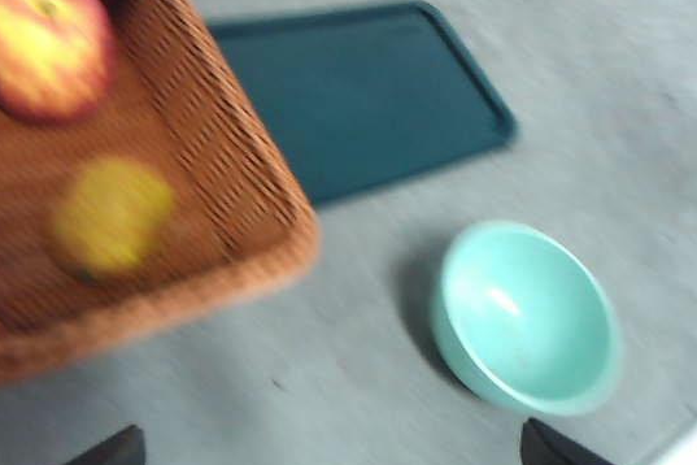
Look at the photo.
Question: Image-space vertical direction needed to move the apple at (42, 39) onto the teal bowl at (526, 331): up or down?
Answer: down

Question: with the gripper stationary, does the apple at (42, 39) need to move left to line up with it? Return a boolean.
Answer: false

Question: Keeping the apple at (42, 39) where it is, which way must the teal bowl at (526, 331) be moved to reach it, right or left?
Answer: left

